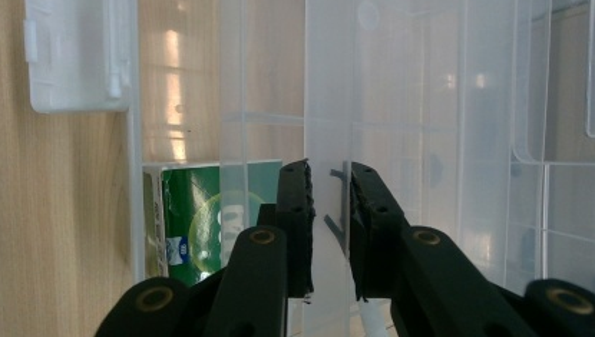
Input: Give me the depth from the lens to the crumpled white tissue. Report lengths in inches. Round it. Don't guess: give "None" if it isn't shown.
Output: None
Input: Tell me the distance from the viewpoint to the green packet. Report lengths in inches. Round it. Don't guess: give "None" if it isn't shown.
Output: About 7in.
